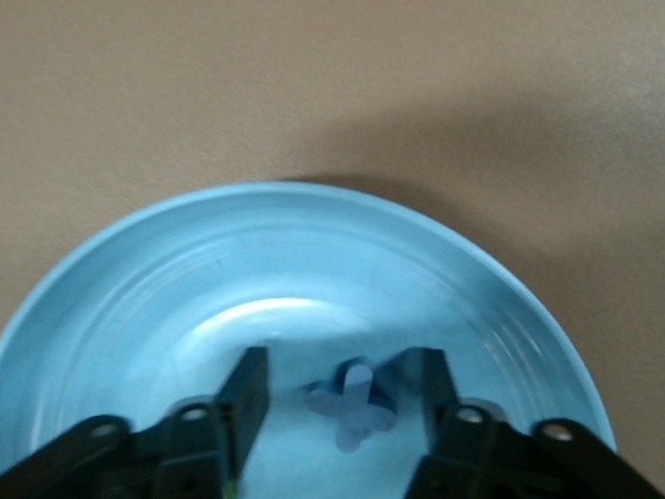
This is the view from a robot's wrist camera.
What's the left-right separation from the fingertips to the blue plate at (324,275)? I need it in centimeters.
Roughly 0.6 cm to the left.

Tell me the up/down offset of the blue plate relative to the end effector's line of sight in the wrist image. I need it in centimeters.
Offset is 4.1 cm up.

